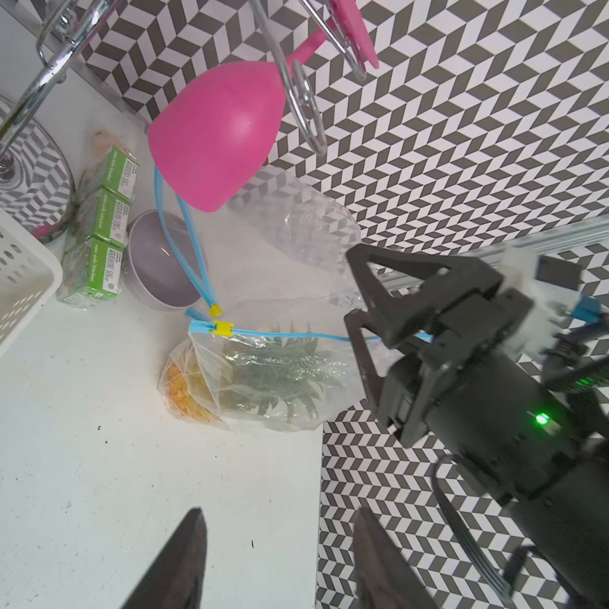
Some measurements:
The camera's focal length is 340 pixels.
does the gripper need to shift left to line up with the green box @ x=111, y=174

yes

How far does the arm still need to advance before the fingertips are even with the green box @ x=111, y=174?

32.3 cm

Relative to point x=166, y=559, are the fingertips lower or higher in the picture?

higher

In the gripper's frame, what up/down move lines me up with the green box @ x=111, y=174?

up by 5.6 cm

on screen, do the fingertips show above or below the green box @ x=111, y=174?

below

